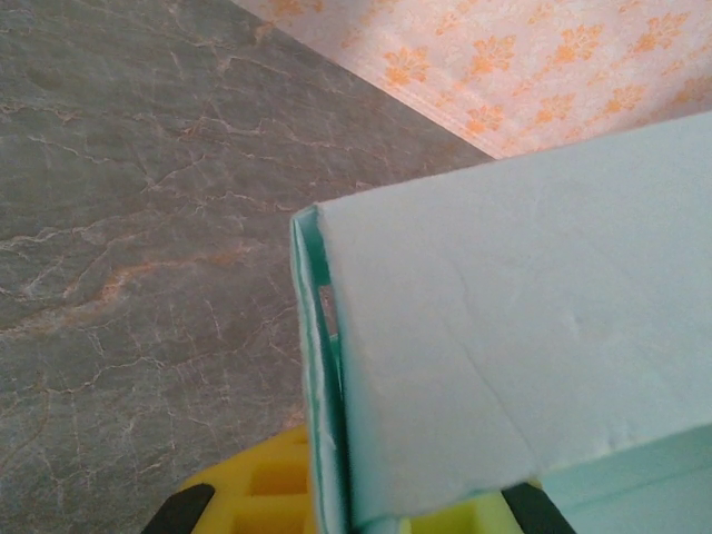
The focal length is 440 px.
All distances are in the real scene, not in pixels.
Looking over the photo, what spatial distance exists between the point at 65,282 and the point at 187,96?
0.153 meters

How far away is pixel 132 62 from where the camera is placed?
268mm

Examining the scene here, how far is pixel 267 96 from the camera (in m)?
0.341

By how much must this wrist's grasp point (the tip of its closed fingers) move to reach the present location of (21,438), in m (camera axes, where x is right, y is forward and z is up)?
(-0.122, 0.065, -0.028)

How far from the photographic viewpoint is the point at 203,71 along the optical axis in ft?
1.001

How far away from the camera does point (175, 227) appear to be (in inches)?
9.38

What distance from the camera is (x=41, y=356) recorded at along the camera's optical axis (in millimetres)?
174

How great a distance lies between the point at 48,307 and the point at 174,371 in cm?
5.9

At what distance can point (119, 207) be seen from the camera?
0.729 ft

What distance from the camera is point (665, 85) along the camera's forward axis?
0.547 m

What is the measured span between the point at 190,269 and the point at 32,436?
10.0 centimetres

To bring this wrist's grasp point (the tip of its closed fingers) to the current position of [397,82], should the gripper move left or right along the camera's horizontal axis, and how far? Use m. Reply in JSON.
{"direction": "right", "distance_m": 0.050}

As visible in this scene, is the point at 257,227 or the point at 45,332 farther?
the point at 257,227

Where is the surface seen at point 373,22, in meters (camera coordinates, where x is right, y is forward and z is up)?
(0.021, 0.407, 0.230)

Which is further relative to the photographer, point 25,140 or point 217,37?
point 217,37

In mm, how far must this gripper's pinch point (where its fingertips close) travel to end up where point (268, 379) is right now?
151

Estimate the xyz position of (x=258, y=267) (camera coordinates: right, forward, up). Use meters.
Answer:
(-0.055, 0.264, 0.000)

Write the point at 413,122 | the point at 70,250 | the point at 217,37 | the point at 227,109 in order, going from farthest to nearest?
the point at 413,122, the point at 217,37, the point at 227,109, the point at 70,250

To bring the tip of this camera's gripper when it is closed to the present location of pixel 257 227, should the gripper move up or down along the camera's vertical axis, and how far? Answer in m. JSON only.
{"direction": "up", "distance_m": 0.060}

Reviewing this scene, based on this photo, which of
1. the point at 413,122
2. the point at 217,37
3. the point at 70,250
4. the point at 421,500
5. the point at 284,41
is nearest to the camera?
the point at 421,500

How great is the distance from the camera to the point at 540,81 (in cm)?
50.7

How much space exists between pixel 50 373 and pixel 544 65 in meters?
0.533

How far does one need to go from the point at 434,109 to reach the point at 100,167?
1.300 feet

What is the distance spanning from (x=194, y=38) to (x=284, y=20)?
0.356 feet

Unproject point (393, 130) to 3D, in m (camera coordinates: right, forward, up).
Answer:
(0.044, 0.453, 0.142)

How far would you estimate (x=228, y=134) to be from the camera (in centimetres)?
29.5

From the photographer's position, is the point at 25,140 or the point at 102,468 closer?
the point at 102,468
